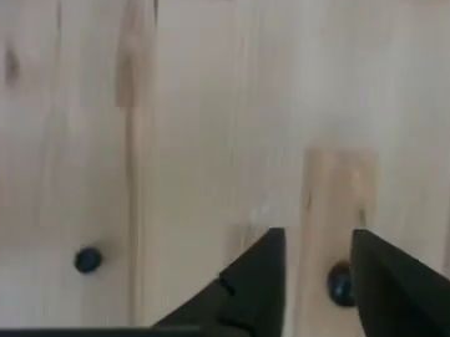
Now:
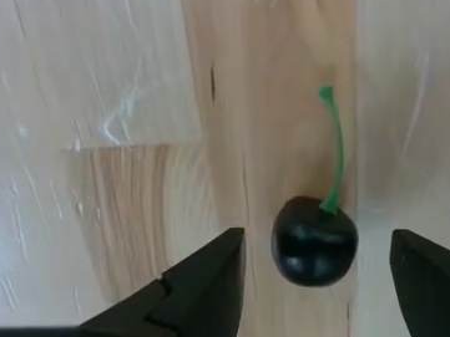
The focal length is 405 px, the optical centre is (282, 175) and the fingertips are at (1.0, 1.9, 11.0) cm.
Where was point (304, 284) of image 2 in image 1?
[342, 305]
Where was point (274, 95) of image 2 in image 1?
[337, 211]
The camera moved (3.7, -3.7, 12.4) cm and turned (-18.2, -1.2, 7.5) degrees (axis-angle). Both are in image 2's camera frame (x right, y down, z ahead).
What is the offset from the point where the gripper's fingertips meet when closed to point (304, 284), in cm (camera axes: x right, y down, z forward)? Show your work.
Match in image 1: (342, 305)
Lens distortion: small
Without the rotation = (342, 305) rotated by (18.2, 1.2, -7.5) degrees = (355, 164)
Disparity in y = 164 - 284 = -120 px
Pixels from centre = 164 - 175 = -11 px
Depth = (focal length × move down - pixels from centre × move ahead) / disparity = (405 × (-3.7) - (-11) × 12.4) / (-120) = (-1498.5 - (-136.4)) / (-120) = -1362.1 / (-120) = 11.4 cm
Right of the camera = (x - centre x) × depth / focal length = (304 - 282) × 11.4 / 405 = 0.6 cm
Down from the camera = (y - centre y) × depth / focal length = (284 - 175) × 11.4 / 405 = 3.1 cm
Offset = (right, down, depth) - fingertips = (0.6, 3.1, 11.4) - (1.0, 1.9, 11.0) = (-0.4, 1.2, 0.4) cm
Between the fingers? maybe
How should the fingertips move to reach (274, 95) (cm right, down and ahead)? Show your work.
Match in image 1: (337, 211)
Lens distortion: small
Without the rotation = (337, 211) rotated by (18.2, 1.2, -7.5) degrees = (343, 72)
Disparity in x = 343 - 274 = 69 px
Pixels from centre = 343 - 282 = 61 px
Depth = (focal length × move right - pixels from centre × move ahead) / disparity = (405 × 3.7 - 61 × 12.4) / 69 = (1498.5 - 756.4) / 69 = 742.1 / 69 = 10.8 cm
Right of the camera = (x - centre x) × depth / focal length = (274 - 282) × 10.8 / 405 = -0.2 cm
Down from the camera = (y - centre y) × depth / focal length = (95 - 175) × 10.8 / 405 = -2.1 cm
Offset = (right, down, depth) - fingertips = (-0.2, -2.1, 10.8) - (1.0, 1.9, 11.0) = (-1.2, -4.0, -0.2) cm
Between the fingers? no
